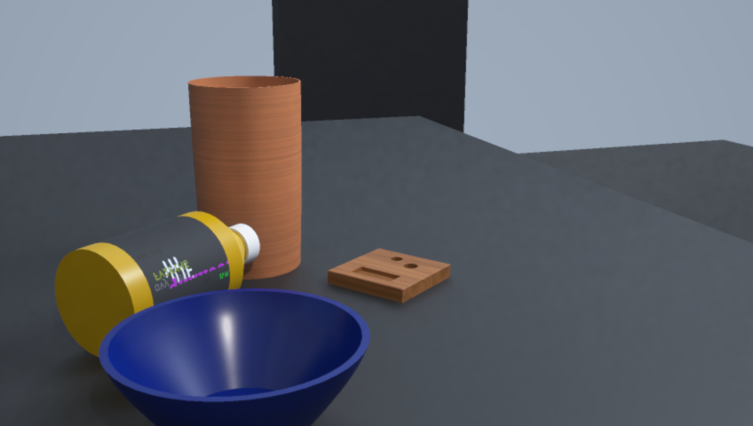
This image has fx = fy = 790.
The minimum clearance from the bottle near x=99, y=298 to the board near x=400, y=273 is 2.2 inches.
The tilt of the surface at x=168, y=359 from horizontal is 55°.
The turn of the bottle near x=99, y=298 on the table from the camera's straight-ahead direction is 30°.
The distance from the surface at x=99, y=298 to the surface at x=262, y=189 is 6.5 inches.
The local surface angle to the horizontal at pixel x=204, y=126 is 89°.
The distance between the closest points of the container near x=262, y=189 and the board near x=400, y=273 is 1.6 inches.
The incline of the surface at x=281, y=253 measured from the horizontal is 88°.
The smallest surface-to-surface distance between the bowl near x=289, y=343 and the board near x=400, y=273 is 5.1 inches.
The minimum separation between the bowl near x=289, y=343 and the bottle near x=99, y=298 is 1.1 inches.
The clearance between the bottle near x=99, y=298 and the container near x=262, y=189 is 0.3 inches.
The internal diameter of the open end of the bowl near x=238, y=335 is 4.9 inches.
